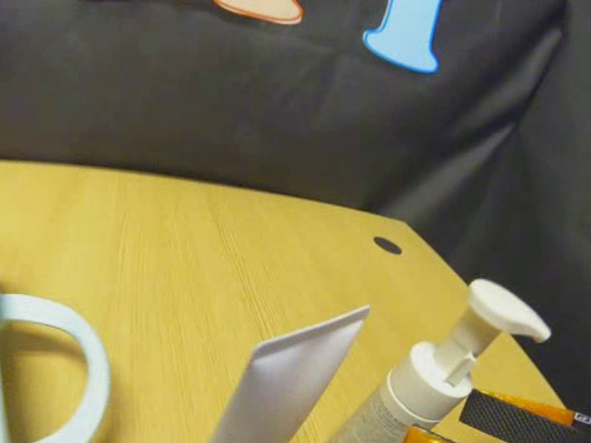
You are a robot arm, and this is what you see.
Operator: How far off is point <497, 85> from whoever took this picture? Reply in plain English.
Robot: The z-distance from the camera to point <497, 85> is 77.8 centimetres.
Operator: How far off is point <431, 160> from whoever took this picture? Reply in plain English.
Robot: The z-distance from the camera to point <431, 160> is 84.3 centimetres.
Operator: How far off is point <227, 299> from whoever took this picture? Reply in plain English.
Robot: The z-distance from the camera to point <227, 299> is 38.9 centimetres.
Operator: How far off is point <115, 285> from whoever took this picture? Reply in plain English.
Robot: The z-distance from the camera to point <115, 285> is 35.0 centimetres.
